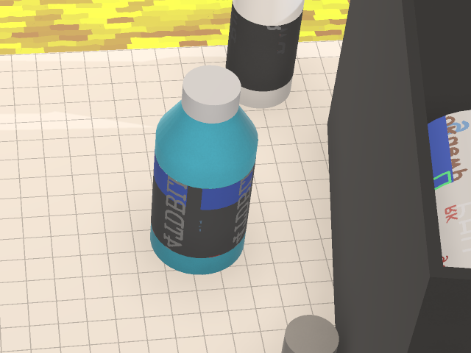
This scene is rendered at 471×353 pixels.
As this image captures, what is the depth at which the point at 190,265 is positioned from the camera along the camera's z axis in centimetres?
75.6

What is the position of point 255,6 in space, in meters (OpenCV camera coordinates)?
(0.012, -0.101, 0.800)

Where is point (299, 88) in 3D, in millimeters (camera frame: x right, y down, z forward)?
(41, -57, 874)

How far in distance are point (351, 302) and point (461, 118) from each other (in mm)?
112

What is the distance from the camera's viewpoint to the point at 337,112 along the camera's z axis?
0.804 meters

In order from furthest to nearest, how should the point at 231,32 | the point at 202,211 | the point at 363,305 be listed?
1. the point at 231,32
2. the point at 202,211
3. the point at 363,305

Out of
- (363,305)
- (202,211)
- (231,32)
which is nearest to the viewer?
(363,305)

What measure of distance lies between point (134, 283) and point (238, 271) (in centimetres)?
6.0

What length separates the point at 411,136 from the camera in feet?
1.797

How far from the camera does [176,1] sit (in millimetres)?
1934

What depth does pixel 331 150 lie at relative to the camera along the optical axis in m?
0.820

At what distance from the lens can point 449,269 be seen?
49.1 cm

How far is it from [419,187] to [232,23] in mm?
329

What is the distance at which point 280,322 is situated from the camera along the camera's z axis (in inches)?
29.28

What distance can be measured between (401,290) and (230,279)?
22.8cm

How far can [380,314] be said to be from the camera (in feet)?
1.942

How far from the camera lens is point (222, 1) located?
1.943 metres

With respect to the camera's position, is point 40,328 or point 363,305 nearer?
point 363,305

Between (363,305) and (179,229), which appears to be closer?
(363,305)

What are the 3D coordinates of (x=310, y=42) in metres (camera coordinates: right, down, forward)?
(0.050, -0.090, 0.906)

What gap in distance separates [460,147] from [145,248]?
0.195 metres

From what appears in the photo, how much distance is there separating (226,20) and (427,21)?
3.757ft
